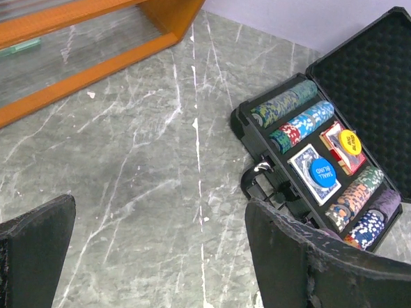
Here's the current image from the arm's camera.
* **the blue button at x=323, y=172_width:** 2 inches
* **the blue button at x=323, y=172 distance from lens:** 19 inches
